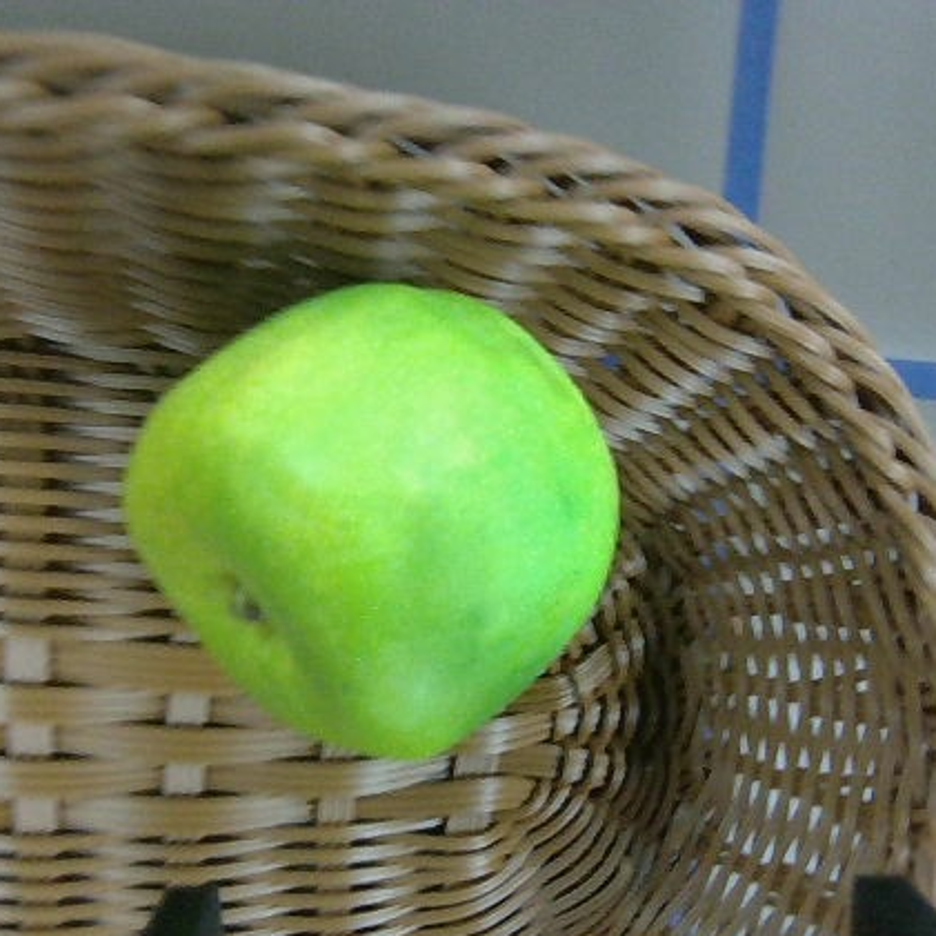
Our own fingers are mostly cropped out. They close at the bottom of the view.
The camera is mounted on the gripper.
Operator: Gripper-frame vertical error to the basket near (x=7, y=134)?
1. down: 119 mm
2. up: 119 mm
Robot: 2
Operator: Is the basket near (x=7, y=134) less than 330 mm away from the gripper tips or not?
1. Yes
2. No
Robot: 1
